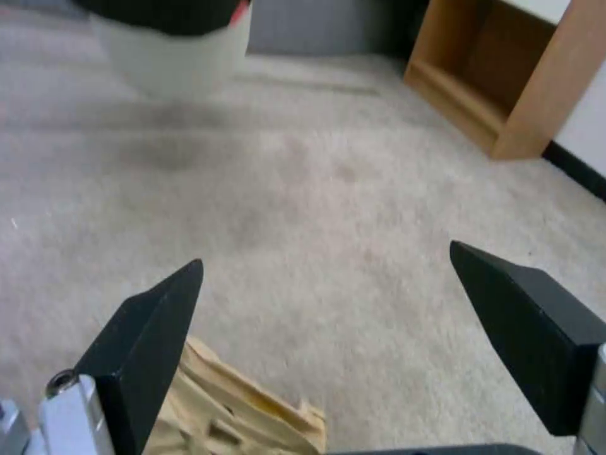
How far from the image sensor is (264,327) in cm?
34.5

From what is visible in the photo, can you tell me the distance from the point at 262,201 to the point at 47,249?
262 mm

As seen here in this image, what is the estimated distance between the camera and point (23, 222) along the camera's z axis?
0.34m

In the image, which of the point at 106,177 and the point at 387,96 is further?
the point at 387,96

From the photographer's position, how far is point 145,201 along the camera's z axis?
408 mm

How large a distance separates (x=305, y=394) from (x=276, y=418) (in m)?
0.08

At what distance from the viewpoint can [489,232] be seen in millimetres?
623

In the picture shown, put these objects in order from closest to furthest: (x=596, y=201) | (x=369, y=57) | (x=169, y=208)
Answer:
(x=169, y=208) < (x=596, y=201) < (x=369, y=57)

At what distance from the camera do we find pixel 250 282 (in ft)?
1.24

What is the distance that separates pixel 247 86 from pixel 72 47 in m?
0.35

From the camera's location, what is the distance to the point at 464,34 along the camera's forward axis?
1122 mm

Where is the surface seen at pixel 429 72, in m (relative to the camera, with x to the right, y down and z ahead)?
(0.430, -0.387, 1.045)

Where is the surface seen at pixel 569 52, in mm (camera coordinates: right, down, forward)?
(692, -334, 797)

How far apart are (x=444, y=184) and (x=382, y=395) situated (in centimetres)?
47.8

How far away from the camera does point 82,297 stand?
305 mm

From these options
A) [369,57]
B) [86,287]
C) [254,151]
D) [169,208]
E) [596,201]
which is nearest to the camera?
[86,287]

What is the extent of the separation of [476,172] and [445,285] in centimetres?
43.0

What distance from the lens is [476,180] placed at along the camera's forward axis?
76.5 cm

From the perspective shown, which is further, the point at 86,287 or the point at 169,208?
the point at 169,208

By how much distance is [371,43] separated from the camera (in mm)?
1169

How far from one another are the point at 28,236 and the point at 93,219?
60 mm

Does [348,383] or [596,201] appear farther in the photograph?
[596,201]

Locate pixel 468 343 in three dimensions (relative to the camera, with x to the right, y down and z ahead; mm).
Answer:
(224, 121, 417)
